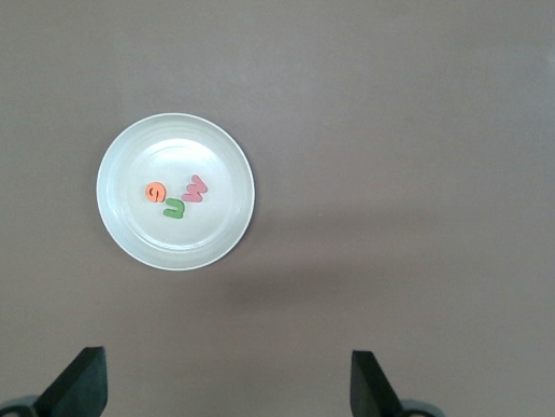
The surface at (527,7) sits 52 centimetres from the camera.
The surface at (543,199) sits 56 centimetres from the camera.
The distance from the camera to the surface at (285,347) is 57 centimetres.
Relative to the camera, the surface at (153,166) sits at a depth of 53 centimetres.
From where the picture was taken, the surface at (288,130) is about 53 centimetres away.
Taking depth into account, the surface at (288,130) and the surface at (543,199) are 35 centimetres apart.
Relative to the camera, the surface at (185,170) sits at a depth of 53 centimetres.
